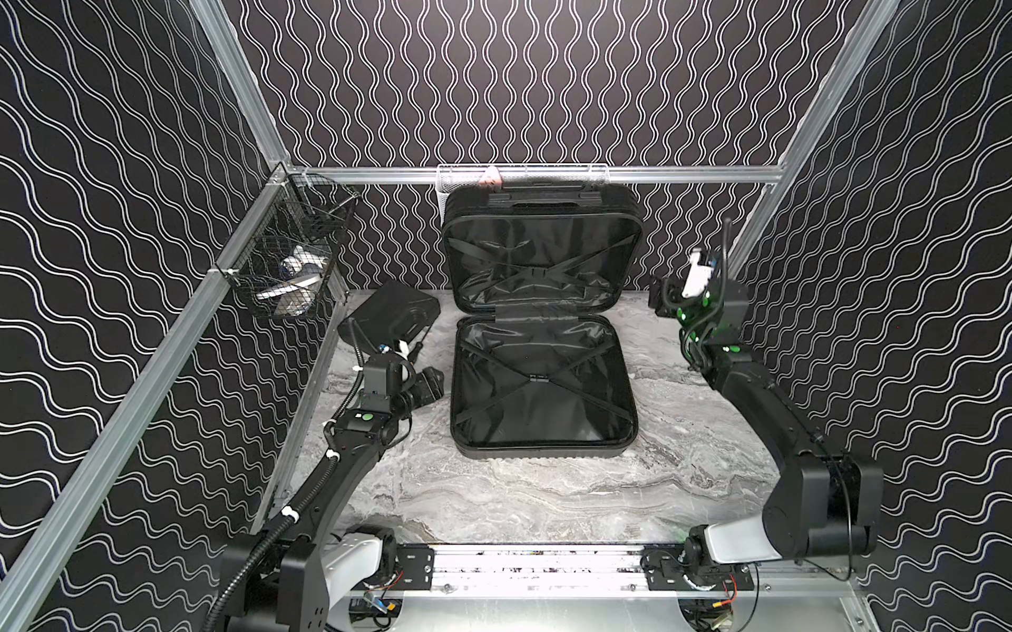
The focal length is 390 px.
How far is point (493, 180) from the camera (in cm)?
89.3
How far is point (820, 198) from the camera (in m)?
0.852
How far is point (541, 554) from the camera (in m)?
0.782
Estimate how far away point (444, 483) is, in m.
0.867
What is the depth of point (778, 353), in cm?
97.5
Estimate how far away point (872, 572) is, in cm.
71.8
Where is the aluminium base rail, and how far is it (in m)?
(589, 570), 0.769 m
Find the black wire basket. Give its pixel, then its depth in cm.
(280, 264), 85.5 cm
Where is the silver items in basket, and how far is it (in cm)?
(295, 291), 74.9 cm
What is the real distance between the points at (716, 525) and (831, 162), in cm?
77.6
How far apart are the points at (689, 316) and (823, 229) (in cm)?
41.3
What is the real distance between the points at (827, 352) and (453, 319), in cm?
88.9
